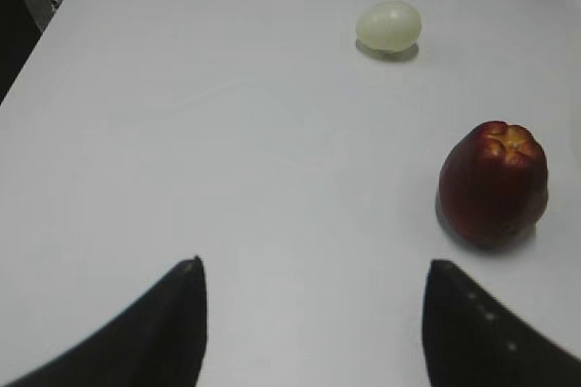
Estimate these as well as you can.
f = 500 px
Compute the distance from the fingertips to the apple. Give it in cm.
23.4 centimetres
